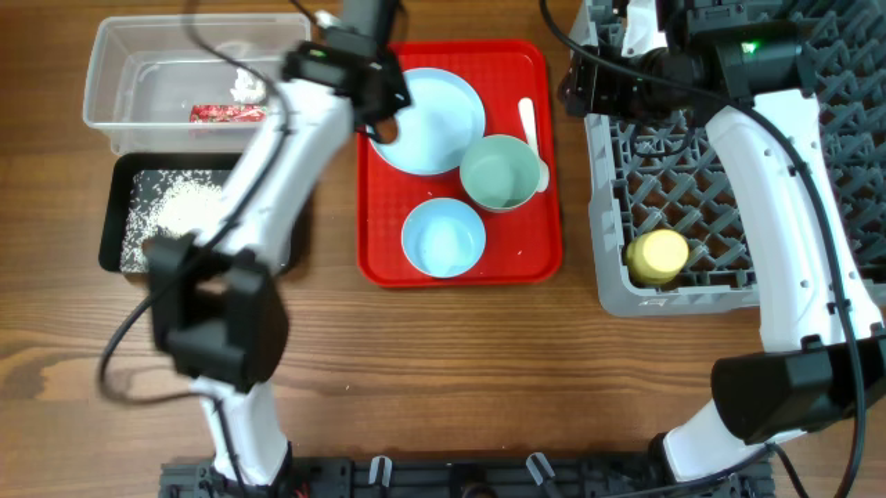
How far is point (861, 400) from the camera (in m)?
0.444
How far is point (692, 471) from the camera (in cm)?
64.1
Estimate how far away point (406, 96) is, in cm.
74.7
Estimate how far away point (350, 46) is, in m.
0.621
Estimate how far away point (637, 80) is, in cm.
58.2
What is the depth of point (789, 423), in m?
0.466
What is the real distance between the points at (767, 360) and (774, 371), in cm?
0.9
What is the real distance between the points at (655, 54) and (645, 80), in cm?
2.4
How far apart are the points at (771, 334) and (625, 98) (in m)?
0.270
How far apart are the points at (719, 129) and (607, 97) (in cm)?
17.0
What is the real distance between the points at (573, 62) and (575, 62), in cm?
0.3
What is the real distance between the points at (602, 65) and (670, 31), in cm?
8.5
